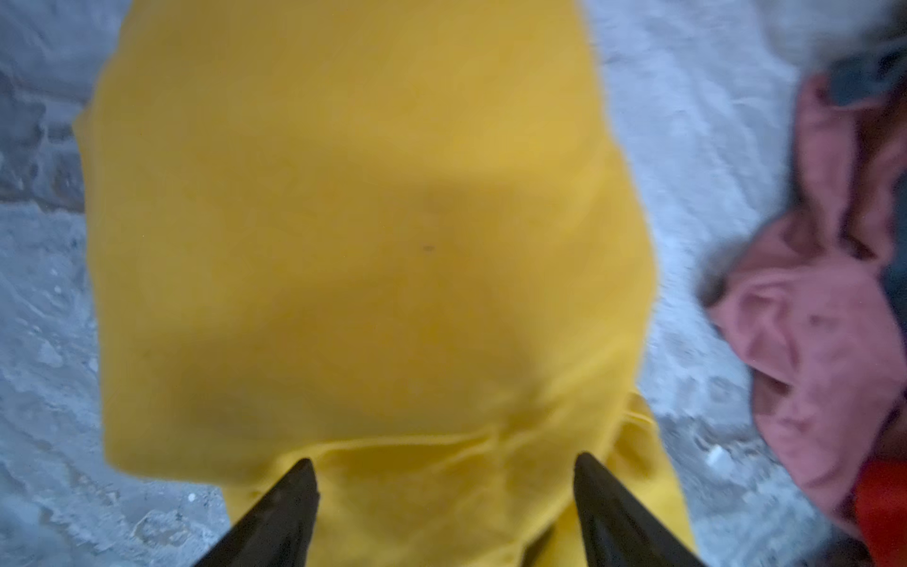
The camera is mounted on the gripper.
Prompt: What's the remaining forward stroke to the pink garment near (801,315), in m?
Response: 0.09 m

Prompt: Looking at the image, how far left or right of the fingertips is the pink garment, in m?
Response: right by 0.21 m

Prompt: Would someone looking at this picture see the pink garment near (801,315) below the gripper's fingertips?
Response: no

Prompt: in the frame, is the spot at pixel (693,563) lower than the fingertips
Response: yes

